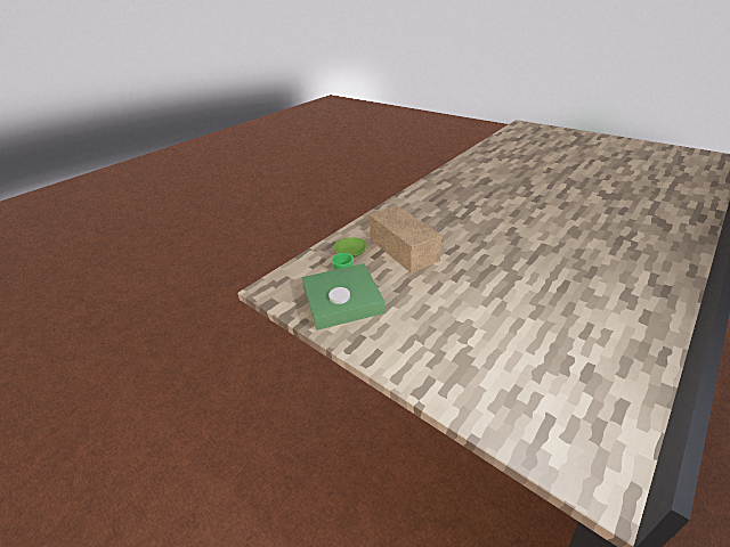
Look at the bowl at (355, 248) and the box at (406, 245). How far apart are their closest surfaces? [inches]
1.6

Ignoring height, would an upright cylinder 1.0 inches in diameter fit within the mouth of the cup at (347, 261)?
Yes.

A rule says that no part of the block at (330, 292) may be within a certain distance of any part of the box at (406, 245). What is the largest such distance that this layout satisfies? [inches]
4.5

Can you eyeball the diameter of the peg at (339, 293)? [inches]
2.1

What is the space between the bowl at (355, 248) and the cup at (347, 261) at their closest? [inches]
0.6

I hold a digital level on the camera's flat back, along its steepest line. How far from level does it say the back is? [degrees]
53

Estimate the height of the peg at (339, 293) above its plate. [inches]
0.4

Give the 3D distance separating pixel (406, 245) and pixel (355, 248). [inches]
8.2

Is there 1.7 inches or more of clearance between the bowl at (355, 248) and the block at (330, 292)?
Yes.

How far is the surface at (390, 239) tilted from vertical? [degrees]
1

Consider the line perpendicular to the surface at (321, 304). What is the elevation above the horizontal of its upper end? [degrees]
90

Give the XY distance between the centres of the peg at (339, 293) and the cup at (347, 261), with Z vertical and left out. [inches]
6.5

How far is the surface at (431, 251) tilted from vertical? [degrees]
0

